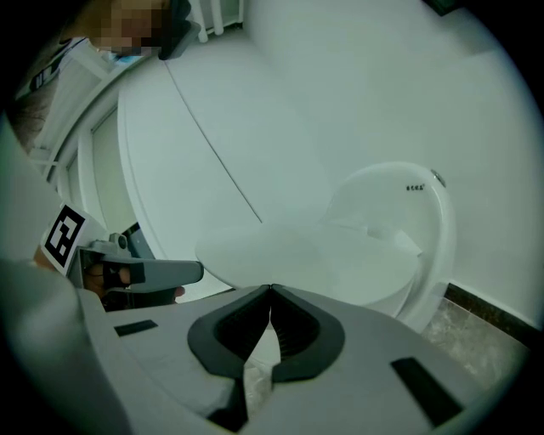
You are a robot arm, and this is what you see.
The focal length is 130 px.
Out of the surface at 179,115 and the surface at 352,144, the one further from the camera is the surface at 179,115.
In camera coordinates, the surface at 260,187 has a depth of 92.2 centimeters.
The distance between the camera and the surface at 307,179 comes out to 96.8 centimeters.
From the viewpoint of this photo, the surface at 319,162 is 96.3 centimeters away.
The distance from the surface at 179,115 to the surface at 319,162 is 122.4 centimeters.
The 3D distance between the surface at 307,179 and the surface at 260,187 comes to 37.2 centimeters.
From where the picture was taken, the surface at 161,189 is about 80.4 centimeters away.
